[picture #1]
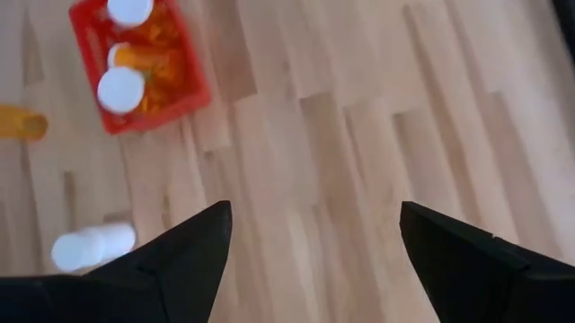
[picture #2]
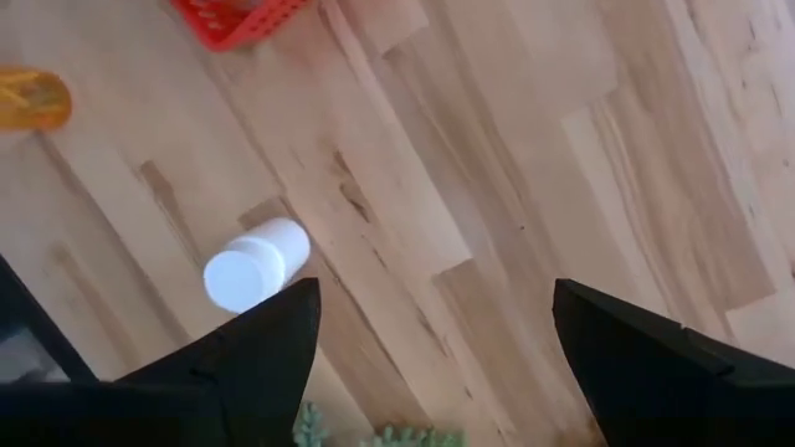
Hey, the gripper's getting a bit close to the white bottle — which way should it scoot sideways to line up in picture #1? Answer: left
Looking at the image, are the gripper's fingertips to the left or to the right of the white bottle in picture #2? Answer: right
